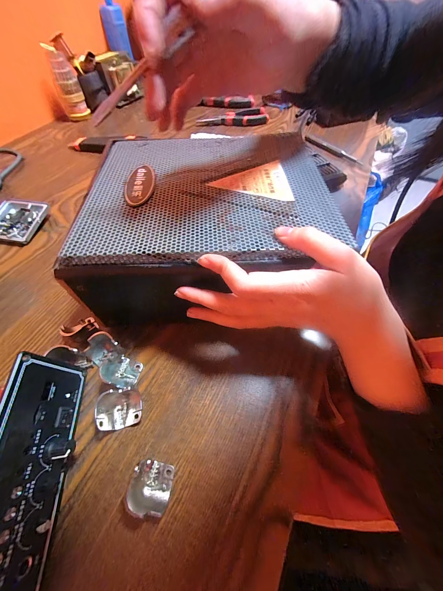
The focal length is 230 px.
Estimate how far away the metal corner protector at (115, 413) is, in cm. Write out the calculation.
Edges: (94, 410), (142, 410)
Physical size ≈ 4.2 cm
Size in the image = 142 - 94 = 48 px
Depth = focal length · physical size / size in the image = 230 · 4.2 / 48 = 20.1 cm
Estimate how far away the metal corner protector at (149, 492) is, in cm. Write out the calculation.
Edges: (157, 460), (139, 519)
Physical size ≈ 4.5 cm
Size in the image = √((157 - 139)² + (519 - 460)²) = 62 px
Depth = focal length · physical size / size in the image = 230 · 4.5 / 62 = 16.7 cm
